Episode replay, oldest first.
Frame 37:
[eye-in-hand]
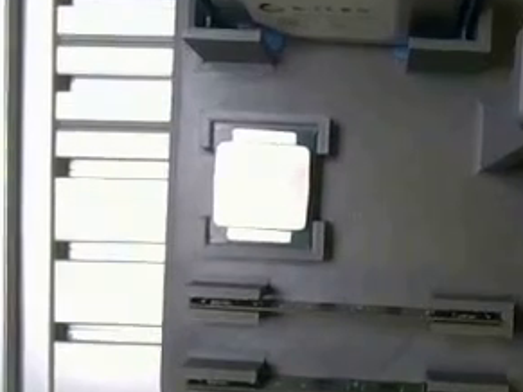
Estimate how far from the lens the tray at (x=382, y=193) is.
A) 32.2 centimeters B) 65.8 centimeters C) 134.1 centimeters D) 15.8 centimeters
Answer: A
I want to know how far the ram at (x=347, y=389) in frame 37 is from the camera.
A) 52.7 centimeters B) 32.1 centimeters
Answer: B
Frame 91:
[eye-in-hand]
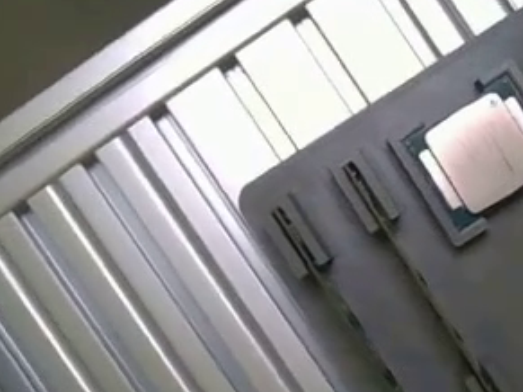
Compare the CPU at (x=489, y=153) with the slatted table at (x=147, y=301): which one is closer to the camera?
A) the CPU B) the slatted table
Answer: A
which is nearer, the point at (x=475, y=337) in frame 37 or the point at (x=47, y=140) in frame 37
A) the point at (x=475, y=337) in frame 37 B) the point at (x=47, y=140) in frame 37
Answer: A
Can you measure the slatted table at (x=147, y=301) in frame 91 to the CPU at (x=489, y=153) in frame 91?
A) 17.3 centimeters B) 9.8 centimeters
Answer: A
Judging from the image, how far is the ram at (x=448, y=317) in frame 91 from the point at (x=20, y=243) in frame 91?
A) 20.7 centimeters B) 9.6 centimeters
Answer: A
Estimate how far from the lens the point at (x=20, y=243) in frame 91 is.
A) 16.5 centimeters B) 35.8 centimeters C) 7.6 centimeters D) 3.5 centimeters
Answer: B
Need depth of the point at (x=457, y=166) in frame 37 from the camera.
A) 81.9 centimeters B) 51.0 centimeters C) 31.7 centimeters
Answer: C
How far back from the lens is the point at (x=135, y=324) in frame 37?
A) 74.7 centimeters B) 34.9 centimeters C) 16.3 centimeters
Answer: B
